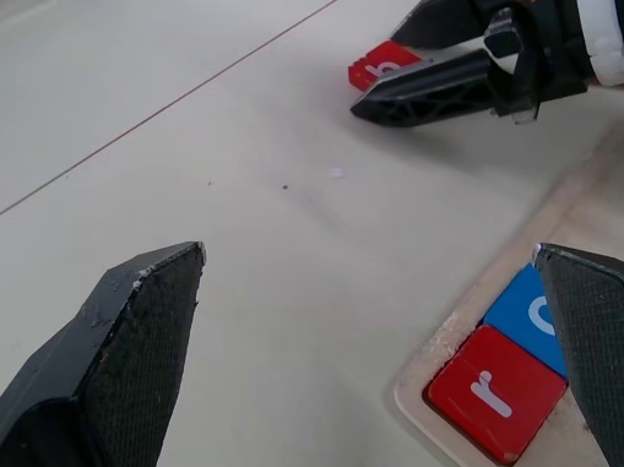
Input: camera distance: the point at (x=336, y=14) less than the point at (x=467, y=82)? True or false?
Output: False.
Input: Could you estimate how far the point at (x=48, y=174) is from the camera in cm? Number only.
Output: 23.2
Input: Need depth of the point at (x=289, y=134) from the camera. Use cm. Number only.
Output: 23.2
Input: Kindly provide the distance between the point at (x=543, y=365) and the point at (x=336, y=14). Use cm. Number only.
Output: 22.8
